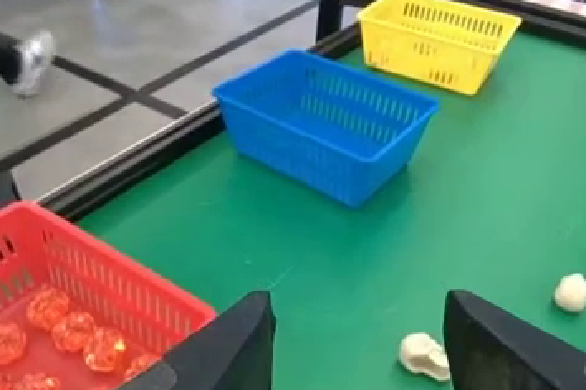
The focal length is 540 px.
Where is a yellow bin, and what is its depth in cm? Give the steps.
Position in the image: (434, 38)
Edge pixels: (360, 22), (498, 57)
Span in the image = sqrt((498 - 360)^2 + (57 - 22)^2) = 142 px
Real span: about 14.7 cm
Depth = focal length * real span / span in the image = 540 * 14.7 / 142 = 55.9 cm
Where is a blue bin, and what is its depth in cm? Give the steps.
Position in the image: (328, 123)
Edge pixels: (238, 77), (408, 161)
Span in the image = sqrt((408 - 238)^2 + (161 - 77)^2) = 190 px
Real span: about 16.2 cm
Depth = focal length * real span / span in the image = 540 * 16.2 / 190 = 46.0 cm
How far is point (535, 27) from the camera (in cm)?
70.1
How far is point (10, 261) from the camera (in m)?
0.308
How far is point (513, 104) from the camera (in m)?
0.568
